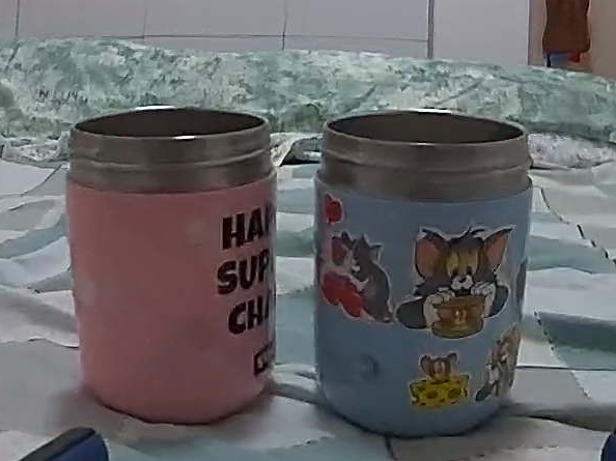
### In the camera image, which one lacks the other on its right side: the blue cartoon cup at pixel 423,278 or the pink cup at pixel 174,267?
the blue cartoon cup

### If the robot turns its camera a little to the right, does the blue cartoon cup at pixel 423,278 move toward the middle of the view?
yes

### Which way should the camera pan to bring the pink cup at pixel 174,267 to the centre of the view, right or left?
left

